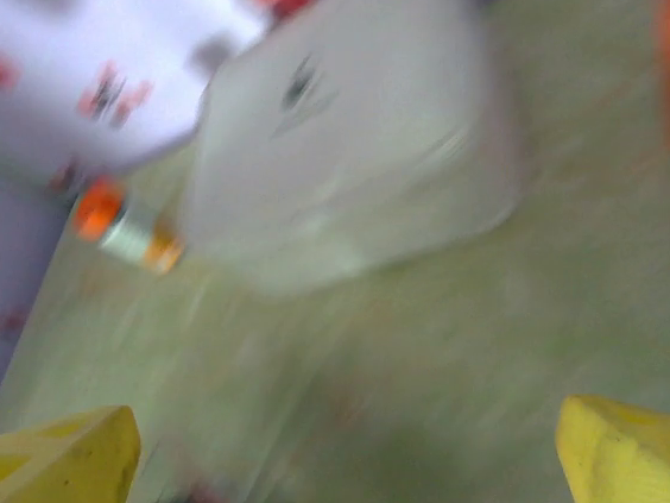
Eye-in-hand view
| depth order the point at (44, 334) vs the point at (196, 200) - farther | The point at (44, 334). |
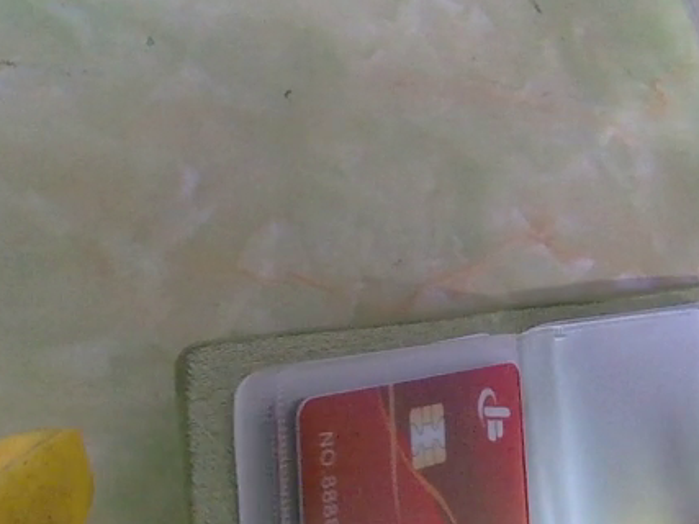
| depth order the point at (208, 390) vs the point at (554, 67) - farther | The point at (554, 67). |
